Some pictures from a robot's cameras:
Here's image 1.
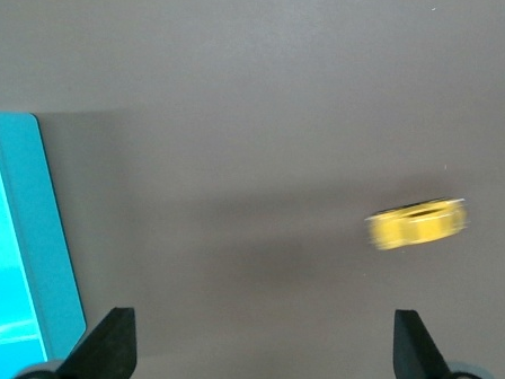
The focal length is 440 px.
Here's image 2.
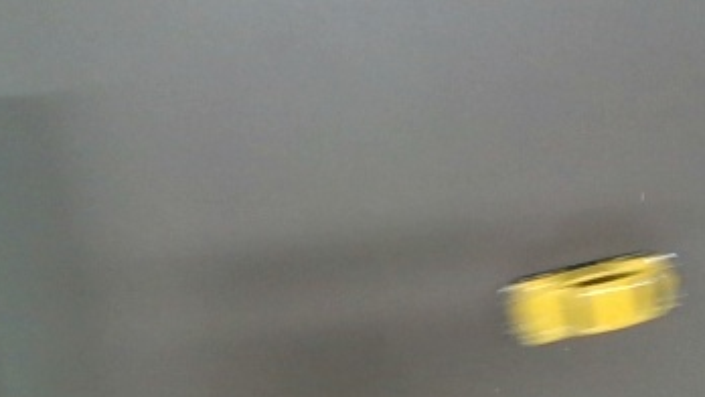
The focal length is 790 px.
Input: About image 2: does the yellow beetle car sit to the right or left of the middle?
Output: Right.
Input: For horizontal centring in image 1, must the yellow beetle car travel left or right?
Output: Left.
